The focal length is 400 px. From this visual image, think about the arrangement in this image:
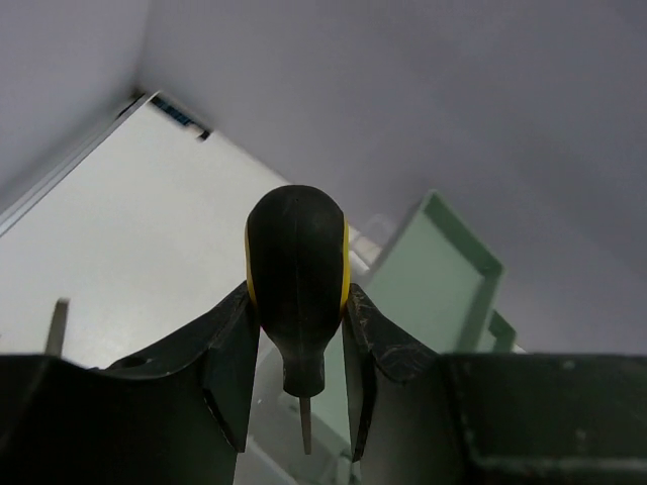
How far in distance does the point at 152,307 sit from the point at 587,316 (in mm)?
794

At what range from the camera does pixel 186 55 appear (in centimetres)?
62.0

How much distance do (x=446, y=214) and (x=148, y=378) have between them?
582mm

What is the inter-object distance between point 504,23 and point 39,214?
61.9 centimetres

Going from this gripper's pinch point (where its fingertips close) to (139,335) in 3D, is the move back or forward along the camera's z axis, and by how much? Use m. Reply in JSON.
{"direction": "forward", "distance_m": 0.364}

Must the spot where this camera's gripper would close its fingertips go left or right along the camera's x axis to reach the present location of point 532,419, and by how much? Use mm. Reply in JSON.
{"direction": "right", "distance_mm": 22}

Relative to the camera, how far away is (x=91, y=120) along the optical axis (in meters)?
0.60

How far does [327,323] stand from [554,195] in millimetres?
601

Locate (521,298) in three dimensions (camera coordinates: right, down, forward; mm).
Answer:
(414, 105, 796)

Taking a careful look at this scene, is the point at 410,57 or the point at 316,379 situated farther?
the point at 410,57

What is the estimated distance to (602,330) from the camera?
789mm

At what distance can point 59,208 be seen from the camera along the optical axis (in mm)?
525

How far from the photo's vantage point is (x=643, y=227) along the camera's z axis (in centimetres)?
59.1

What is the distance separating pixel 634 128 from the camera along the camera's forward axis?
0.49 metres

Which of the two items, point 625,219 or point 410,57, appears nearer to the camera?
point 410,57

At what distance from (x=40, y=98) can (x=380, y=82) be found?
0.42 metres

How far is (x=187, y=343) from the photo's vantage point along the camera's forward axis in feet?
0.29

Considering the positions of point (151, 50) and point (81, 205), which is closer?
point (81, 205)

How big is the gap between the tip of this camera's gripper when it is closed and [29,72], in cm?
43.7

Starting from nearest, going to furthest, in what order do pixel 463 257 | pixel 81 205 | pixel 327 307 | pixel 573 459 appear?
pixel 573 459, pixel 327 307, pixel 81 205, pixel 463 257

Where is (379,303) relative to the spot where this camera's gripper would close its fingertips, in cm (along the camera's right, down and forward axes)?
(8.3, 5.3, 33.4)

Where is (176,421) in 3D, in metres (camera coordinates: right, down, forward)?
(-0.022, 0.028, 0.063)

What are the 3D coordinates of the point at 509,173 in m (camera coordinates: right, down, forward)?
(0.292, -0.110, 0.596)

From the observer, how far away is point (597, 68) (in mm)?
459

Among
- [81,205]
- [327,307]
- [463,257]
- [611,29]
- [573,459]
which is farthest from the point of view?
[463,257]

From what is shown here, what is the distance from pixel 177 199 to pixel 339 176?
0.28 meters

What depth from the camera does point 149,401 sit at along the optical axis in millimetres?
53
